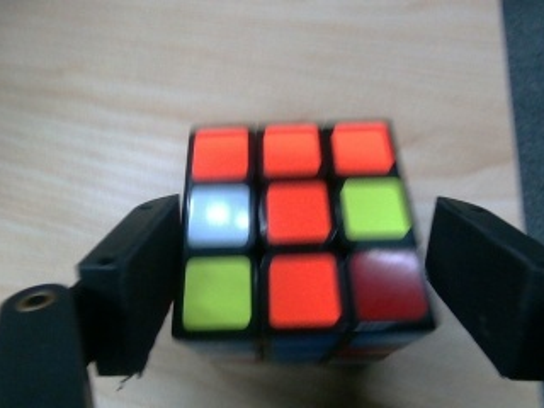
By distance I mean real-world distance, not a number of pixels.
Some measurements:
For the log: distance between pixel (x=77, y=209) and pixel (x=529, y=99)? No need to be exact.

Approximately 46 inches

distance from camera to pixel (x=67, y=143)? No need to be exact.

Approximately 7 inches

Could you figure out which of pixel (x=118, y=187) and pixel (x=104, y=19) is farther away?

Pixel (x=104, y=19)

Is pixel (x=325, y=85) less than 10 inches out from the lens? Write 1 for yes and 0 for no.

1

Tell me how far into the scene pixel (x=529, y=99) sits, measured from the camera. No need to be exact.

Approximately 39 inches

